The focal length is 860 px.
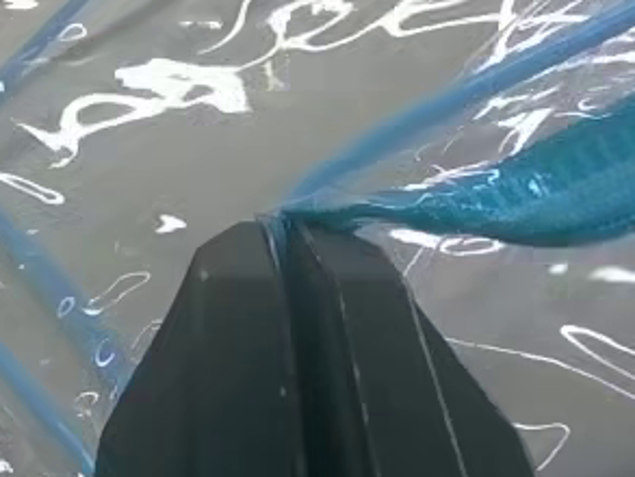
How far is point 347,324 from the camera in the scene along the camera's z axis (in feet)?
0.237

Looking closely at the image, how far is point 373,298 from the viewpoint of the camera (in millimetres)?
75

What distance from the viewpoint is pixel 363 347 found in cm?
7.1

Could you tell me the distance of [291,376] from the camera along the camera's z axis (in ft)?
0.223
